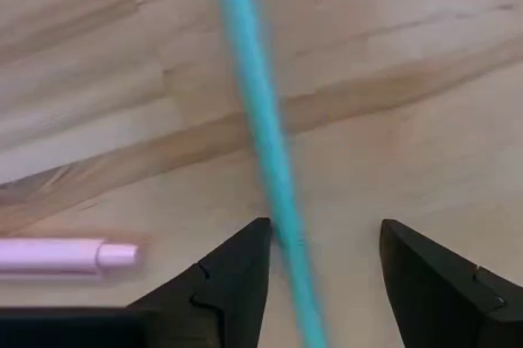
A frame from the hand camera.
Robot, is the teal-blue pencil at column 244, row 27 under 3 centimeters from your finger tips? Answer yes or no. No.
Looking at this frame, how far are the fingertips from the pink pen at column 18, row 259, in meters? About 0.094 meters.
